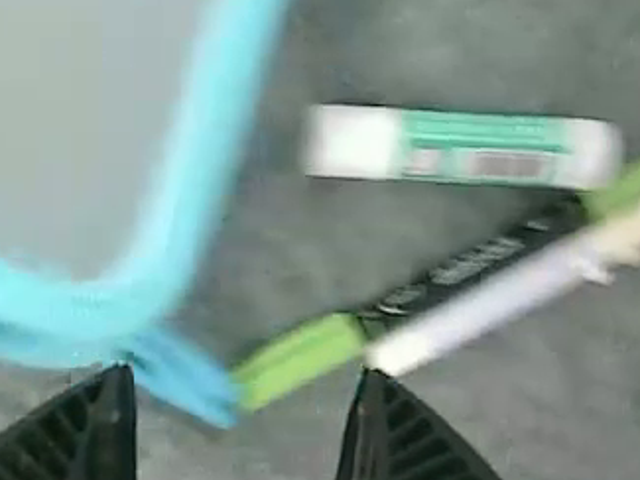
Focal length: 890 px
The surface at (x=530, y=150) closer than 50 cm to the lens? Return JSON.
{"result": true}

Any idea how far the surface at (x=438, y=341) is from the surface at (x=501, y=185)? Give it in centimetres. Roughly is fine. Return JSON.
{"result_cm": 5}

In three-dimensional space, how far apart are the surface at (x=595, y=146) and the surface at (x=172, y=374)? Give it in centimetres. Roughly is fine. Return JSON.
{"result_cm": 14}

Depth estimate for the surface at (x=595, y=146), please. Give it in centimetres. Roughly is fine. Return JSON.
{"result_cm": 26}

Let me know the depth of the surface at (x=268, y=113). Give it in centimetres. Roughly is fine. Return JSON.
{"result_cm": 26}

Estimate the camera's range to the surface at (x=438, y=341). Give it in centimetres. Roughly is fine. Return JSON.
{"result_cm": 27}

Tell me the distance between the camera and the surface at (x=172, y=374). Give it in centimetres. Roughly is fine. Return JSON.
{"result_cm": 26}

